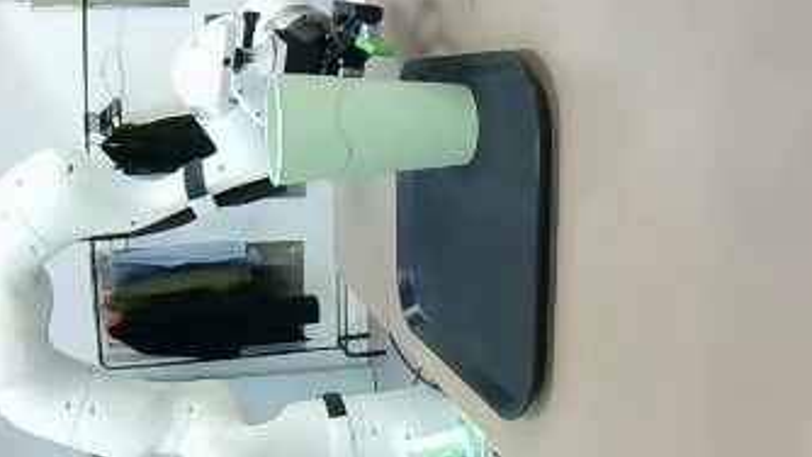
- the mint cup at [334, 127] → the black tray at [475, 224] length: 5.6 inches
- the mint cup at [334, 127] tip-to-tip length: 6.4 inches
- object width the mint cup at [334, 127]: 2.8 inches
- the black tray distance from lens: 27.6 inches
